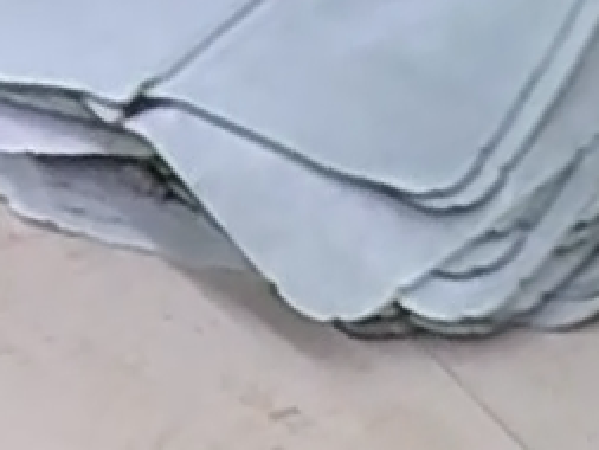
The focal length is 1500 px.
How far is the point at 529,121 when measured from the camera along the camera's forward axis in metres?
0.402

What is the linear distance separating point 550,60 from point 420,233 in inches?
2.44

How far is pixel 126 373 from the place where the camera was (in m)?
0.405

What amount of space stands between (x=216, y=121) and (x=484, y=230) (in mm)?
79

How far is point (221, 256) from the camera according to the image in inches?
17.17

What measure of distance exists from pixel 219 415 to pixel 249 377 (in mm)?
15

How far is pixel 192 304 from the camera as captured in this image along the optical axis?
42.5cm

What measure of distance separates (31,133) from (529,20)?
0.153m

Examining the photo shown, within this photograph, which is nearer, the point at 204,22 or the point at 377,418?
the point at 377,418

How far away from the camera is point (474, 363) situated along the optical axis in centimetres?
39.3

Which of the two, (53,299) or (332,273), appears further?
(53,299)

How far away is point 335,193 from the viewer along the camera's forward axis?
396 mm

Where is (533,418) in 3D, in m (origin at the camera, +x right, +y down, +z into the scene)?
(0.060, 0.049, 0.382)

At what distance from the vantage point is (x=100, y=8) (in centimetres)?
49.1

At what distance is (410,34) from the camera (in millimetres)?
428

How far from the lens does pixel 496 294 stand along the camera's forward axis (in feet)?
1.293

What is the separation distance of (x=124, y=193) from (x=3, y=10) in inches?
3.60

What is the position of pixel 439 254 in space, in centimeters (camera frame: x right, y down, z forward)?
(3.7, 0.8, 39.3)

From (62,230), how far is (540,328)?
0.486 ft

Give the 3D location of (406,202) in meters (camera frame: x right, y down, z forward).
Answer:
(0.028, -0.006, 0.394)
